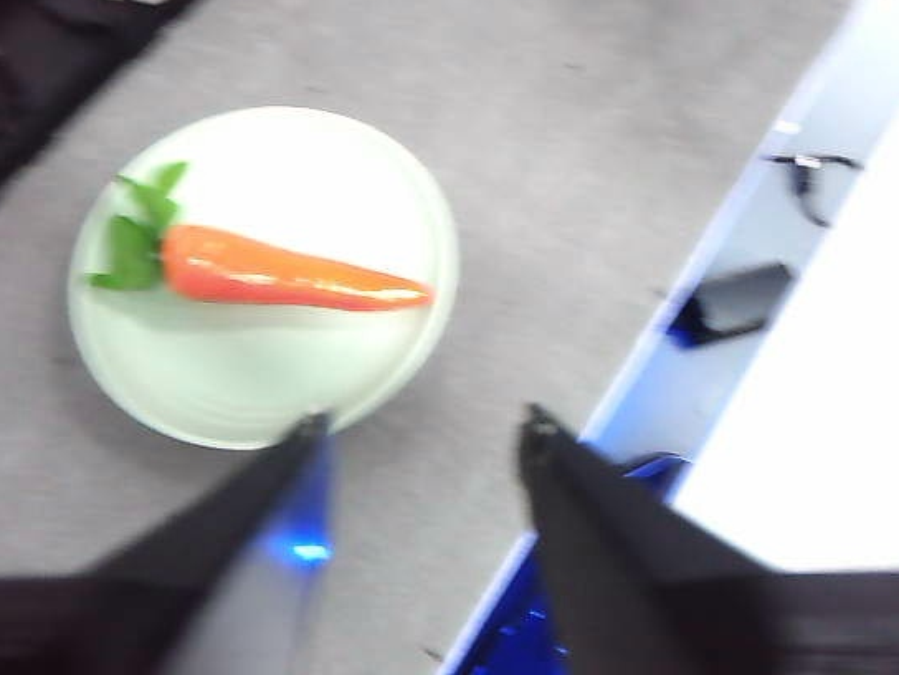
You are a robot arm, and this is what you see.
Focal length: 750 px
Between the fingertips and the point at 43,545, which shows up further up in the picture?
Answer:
the fingertips
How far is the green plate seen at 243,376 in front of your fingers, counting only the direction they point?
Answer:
approximately 24.8 cm
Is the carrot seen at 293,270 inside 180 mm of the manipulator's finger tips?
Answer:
nope
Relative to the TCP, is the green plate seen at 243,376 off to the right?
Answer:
nope
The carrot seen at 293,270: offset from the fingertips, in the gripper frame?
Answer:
7.2 cm left, 6.6 cm down, 26.7 cm forward
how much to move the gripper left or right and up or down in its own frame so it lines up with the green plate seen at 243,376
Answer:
9.9 cm left, 12.0 cm down
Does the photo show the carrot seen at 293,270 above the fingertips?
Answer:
yep
